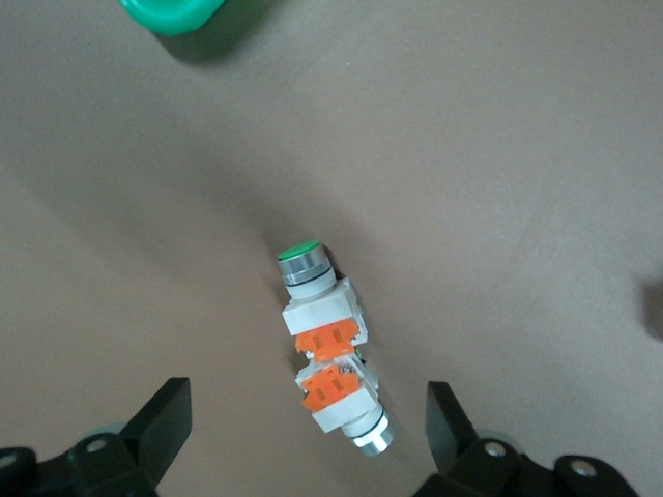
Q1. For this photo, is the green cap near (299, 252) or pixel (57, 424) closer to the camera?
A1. the green cap near (299, 252)

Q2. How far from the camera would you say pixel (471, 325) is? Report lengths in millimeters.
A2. roughly 235 mm

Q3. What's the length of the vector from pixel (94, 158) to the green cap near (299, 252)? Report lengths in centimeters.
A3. roughly 13.8 cm

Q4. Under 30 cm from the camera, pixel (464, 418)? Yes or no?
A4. yes

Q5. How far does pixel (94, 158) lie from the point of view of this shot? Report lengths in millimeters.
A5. roughly 237 mm

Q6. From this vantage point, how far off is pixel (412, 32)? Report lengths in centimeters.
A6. roughly 20.2 cm

